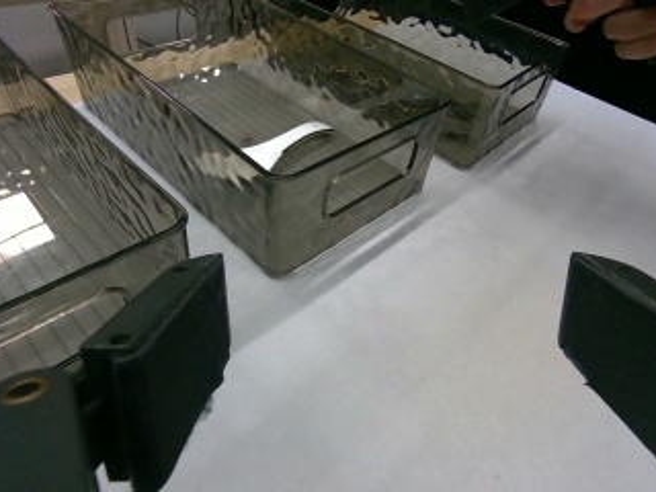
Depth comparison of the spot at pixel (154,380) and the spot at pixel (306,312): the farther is the spot at pixel (306,312).
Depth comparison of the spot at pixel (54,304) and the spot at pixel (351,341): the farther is the spot at pixel (351,341).
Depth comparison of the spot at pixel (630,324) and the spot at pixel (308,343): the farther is the spot at pixel (308,343).
